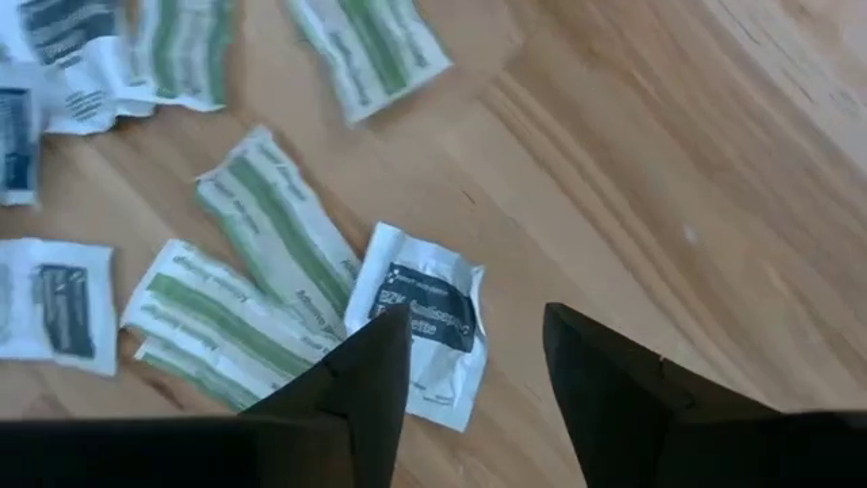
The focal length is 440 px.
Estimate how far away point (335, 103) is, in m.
0.14
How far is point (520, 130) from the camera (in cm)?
12.8
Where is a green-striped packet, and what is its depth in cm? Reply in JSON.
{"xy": [254, 191], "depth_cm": 14.3}
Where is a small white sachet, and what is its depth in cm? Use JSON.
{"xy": [58, 326], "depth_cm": 16.4}
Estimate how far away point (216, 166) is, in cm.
14.5
